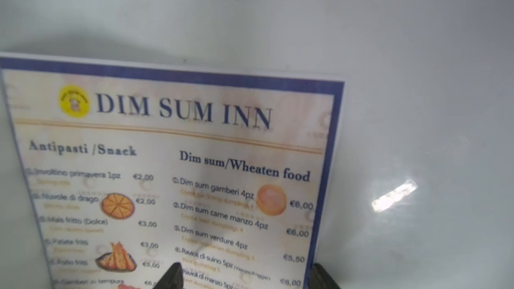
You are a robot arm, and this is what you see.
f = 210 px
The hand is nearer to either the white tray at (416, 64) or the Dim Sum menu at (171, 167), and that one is the Dim Sum menu.
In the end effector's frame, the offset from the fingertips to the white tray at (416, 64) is 0.052 m right, 0.083 m up and 0.009 m forward.
